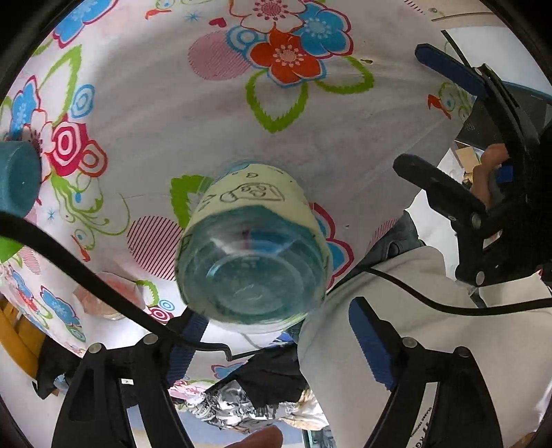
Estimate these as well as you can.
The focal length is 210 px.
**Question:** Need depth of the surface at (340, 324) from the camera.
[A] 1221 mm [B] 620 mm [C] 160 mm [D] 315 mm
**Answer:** D

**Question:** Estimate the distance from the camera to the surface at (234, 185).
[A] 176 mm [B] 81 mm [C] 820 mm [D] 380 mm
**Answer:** B

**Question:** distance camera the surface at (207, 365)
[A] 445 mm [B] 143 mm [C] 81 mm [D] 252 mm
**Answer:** D

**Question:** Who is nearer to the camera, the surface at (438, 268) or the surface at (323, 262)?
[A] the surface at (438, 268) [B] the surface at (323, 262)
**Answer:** B

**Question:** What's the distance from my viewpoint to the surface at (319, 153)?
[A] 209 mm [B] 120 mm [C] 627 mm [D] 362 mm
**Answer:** B

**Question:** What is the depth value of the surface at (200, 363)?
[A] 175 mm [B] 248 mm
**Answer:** B

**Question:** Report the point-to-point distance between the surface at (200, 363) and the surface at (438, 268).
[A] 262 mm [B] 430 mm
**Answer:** B

